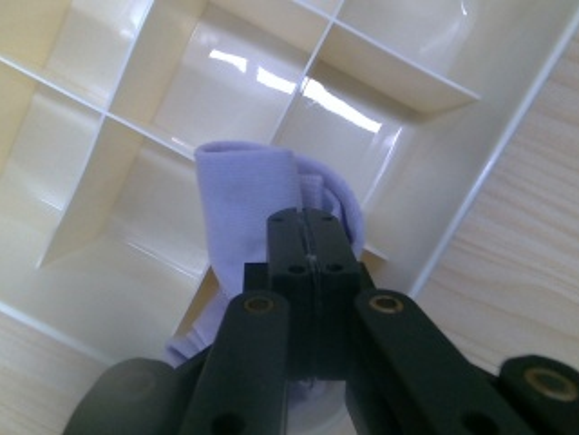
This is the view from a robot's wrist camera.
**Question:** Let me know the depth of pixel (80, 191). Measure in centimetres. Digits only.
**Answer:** 14.4

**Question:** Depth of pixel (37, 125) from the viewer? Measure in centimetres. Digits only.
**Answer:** 18.2

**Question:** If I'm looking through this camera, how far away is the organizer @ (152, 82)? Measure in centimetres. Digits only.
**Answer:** 16.2

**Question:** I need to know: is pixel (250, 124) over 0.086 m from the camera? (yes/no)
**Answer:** yes

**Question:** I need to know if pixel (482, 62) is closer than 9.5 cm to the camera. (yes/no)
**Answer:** no

